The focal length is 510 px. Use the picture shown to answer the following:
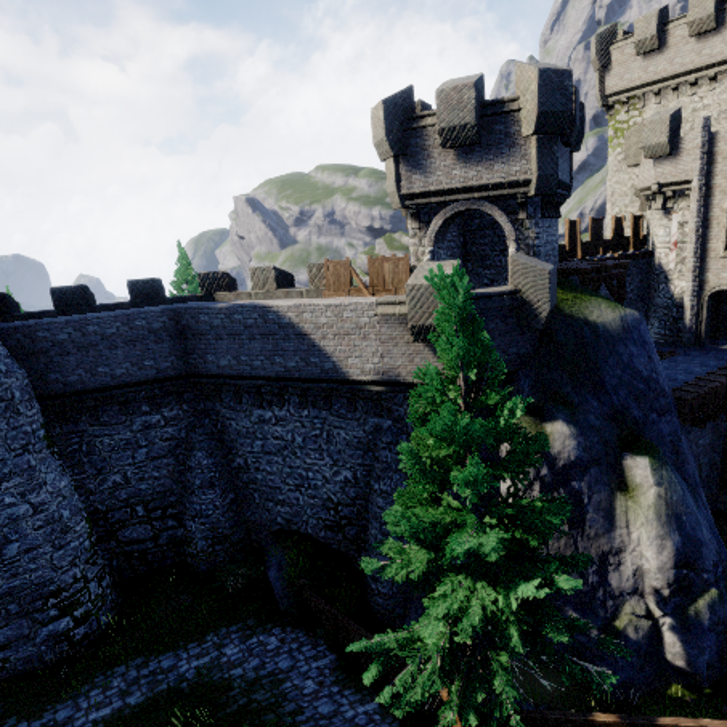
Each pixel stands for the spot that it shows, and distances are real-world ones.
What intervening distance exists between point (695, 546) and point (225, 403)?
55.3 feet

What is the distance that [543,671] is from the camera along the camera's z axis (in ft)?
48.0

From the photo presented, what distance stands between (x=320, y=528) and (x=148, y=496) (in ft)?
23.3

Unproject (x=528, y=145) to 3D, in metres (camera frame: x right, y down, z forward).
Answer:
(5.46, -7.10, 16.56)

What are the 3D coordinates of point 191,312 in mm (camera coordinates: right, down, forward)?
(-6180, -1846, 19574)

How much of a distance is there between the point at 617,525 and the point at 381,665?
27.7 ft

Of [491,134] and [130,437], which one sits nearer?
[491,134]

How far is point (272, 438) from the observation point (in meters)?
20.0

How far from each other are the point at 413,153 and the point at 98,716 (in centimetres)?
2003

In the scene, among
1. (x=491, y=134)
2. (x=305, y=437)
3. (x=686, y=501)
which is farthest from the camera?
(x=305, y=437)

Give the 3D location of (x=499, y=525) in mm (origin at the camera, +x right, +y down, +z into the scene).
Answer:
(3276, 3859, 11819)

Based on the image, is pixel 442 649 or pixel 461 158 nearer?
pixel 442 649

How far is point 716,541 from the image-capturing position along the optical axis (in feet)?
49.3

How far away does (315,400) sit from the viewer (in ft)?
60.9

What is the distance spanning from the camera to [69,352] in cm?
1915

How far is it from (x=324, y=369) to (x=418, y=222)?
673 cm

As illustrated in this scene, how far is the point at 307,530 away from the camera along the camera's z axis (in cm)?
2039

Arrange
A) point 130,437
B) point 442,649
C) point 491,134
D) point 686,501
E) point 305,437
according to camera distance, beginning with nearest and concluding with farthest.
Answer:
1. point 442,649
2. point 686,501
3. point 491,134
4. point 305,437
5. point 130,437

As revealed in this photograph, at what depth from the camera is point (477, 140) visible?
17.0 m

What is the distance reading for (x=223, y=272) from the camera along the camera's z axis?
24.0 m

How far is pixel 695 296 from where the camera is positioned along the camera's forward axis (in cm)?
2517

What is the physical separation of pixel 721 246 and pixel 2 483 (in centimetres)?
3100

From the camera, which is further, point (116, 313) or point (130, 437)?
point (130, 437)
